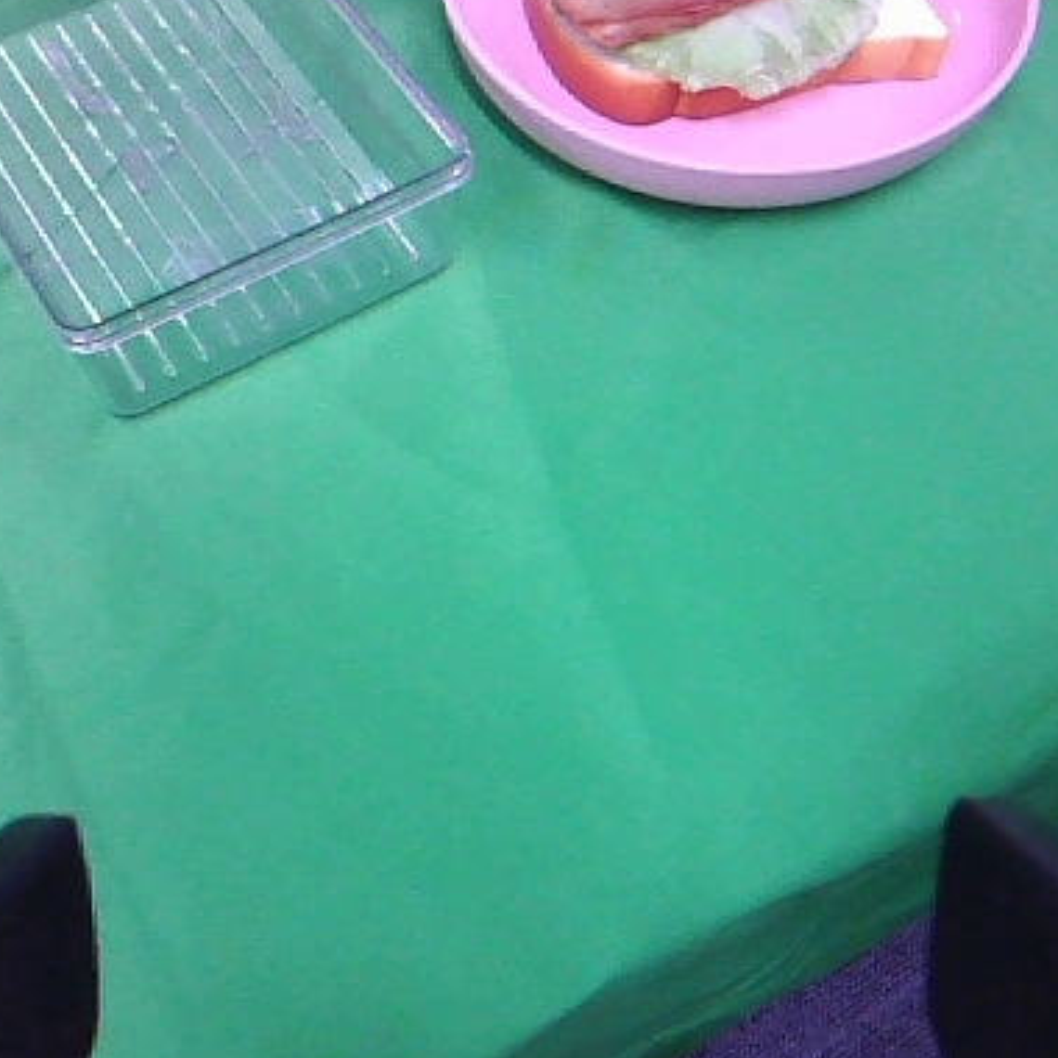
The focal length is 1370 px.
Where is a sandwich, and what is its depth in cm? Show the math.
Pixel: (655, 26)
Endpoints: (533, 30), (948, 30)
Apparent size = 948 - 533 = 415 px
Physical size ≈ 14.4 cm
Depth = focal length × physical size / apparent size = 1370 × 14.4 / 415 = 47.5 cm
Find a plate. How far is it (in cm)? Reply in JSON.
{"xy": [828, 143], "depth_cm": 47.8}
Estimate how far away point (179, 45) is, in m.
0.500
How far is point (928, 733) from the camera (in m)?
0.383
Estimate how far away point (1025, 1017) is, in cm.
10.3
